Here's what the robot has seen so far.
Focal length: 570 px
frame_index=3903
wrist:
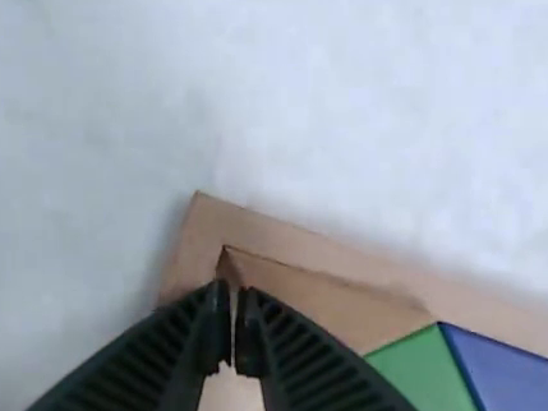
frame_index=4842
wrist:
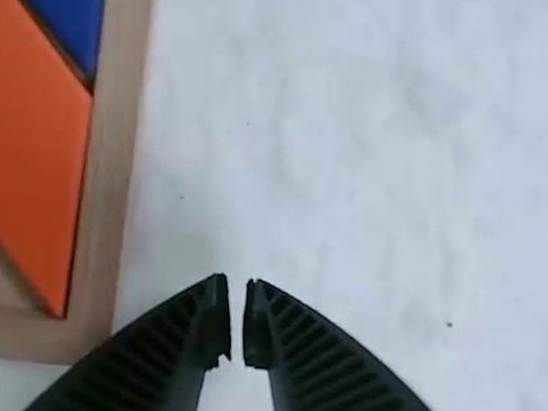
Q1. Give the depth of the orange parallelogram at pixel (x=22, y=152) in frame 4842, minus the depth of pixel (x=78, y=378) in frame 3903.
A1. 1.0 inches

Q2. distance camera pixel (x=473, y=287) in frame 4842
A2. 5.4 inches

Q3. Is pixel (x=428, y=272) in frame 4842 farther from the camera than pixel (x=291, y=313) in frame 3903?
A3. Yes

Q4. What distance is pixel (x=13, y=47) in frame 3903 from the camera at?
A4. 5.3 inches

